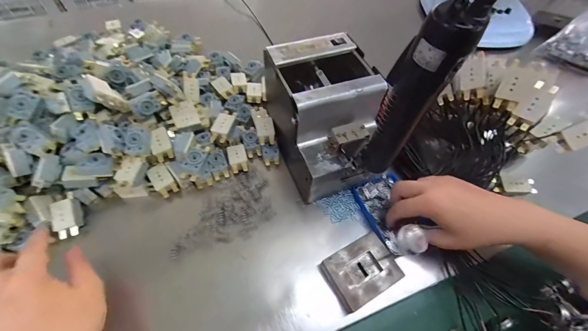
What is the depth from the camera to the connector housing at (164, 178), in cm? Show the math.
Edges: (152, 167), (169, 196)
Real size across the view ≈ 4.8 cm
Size in the image = √((169 - 152)² + (196 - 167)²) = 34 px
Focal length ≈ 270 px
Distance = focal length × real size / size in the image = 270 × 4.8 / 34 = 38.1 cm
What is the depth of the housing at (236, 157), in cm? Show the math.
Edges: (232, 145), (238, 172)
Real size across the view ≈ 4.3 cm
Size in the image = √((238 - 232)² + (172 - 145)²) = 28 px
Distance = focal length × real size / size in the image = 270 × 4.3 / 28 = 41.5 cm
